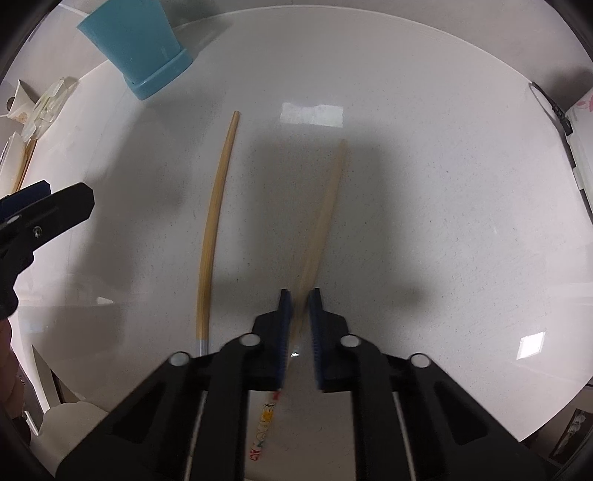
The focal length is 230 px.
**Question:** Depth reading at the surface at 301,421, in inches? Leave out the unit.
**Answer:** 5

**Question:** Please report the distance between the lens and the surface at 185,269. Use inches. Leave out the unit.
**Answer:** 5

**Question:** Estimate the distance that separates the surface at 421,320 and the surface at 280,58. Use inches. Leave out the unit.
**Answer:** 10

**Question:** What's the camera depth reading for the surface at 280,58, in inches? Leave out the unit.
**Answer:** 7

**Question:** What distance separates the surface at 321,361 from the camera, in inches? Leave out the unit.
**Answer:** 3

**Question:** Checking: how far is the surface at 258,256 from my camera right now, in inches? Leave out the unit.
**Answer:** 5

